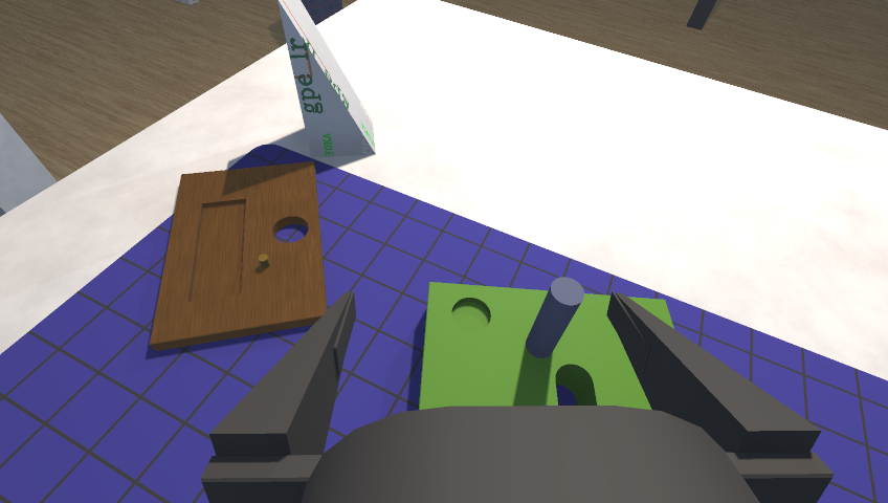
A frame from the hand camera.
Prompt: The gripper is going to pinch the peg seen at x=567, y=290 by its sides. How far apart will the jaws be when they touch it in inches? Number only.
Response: 0.6

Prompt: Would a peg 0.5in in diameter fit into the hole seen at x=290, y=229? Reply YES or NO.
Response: YES.

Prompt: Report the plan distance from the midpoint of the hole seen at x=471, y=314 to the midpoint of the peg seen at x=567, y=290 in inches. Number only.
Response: 1.7

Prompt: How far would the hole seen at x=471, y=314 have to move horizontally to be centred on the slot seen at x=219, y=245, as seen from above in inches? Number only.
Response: 7.4

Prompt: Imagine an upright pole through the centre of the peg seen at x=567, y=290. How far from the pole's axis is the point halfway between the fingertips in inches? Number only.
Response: 2.3

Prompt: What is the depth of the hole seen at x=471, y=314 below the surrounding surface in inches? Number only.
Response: 0.2

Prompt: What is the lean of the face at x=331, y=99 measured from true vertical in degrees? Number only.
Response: 0

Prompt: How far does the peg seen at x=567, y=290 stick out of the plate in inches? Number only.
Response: 2.3

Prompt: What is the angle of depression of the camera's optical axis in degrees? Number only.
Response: 51

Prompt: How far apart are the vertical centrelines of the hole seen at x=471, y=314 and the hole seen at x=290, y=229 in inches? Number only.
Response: 6.0

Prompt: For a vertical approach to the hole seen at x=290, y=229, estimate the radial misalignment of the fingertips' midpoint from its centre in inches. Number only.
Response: 7.1

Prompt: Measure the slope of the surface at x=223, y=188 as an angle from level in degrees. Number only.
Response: 0

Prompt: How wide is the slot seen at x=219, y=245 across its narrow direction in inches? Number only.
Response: 1.3

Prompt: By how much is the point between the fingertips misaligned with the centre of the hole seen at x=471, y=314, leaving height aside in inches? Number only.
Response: 2.1

